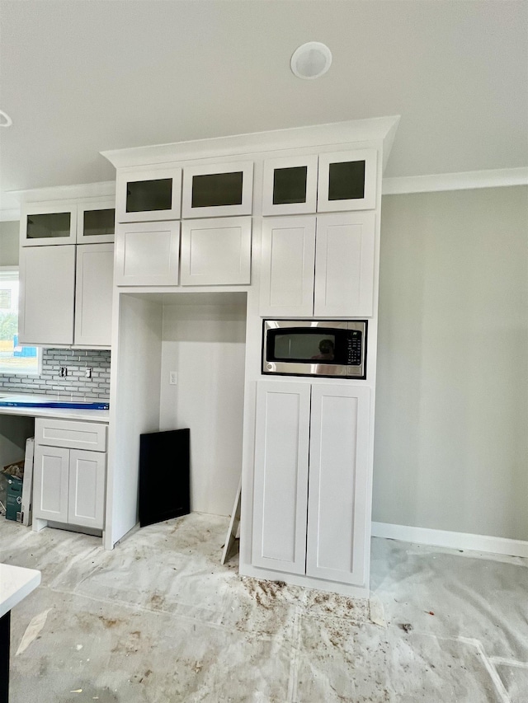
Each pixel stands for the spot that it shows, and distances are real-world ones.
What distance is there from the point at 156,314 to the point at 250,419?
4.25 feet

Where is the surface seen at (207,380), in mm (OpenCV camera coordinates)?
(-475, 243, 2871)

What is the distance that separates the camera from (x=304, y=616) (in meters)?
1.83

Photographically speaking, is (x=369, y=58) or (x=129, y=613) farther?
(x=129, y=613)

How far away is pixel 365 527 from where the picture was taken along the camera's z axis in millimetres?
1934

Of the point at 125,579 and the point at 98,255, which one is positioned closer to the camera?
the point at 125,579

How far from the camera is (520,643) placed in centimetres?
169

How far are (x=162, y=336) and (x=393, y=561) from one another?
2422 millimetres

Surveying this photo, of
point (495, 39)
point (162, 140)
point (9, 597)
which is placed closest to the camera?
point (9, 597)

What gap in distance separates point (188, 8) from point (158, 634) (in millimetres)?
2717

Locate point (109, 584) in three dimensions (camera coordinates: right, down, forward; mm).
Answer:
(-916, 1382, 2023)

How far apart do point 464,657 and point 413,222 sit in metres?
2.57

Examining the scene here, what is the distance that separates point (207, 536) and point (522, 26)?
3.24m

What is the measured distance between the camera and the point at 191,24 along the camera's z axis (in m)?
1.34

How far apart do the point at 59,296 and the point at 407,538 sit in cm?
333

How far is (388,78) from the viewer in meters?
1.59

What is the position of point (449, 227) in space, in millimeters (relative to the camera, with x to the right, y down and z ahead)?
(1348, -901, 2488)

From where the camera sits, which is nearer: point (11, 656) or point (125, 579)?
point (11, 656)

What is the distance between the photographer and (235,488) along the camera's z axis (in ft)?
9.31

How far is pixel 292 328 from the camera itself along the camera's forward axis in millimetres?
2023

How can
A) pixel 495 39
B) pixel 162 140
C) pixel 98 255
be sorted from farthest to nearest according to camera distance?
pixel 98 255, pixel 162 140, pixel 495 39

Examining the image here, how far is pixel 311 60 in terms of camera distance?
4.91ft

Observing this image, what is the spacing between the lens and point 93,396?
307 cm
